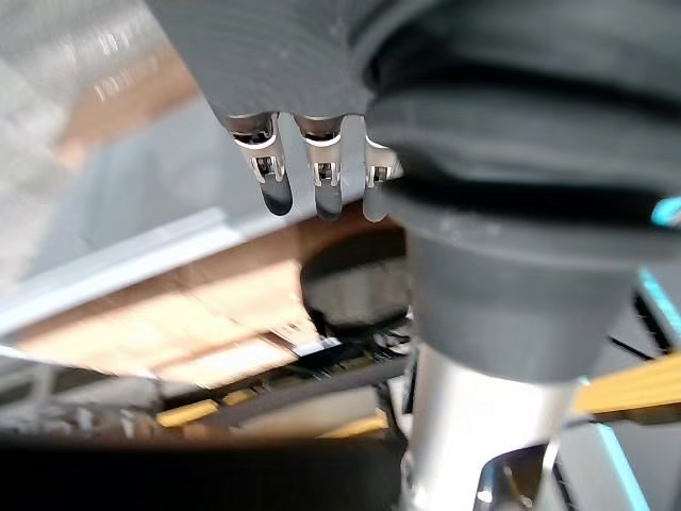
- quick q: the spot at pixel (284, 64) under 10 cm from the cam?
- yes
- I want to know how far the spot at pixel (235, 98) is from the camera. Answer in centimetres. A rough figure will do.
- roughly 9 cm
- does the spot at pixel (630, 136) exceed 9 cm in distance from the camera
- no
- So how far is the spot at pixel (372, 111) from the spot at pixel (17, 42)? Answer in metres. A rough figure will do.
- roughly 0.83 m
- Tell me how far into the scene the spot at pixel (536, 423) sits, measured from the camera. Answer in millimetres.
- roughly 64 mm
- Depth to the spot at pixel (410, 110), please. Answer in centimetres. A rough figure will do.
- roughly 6 cm
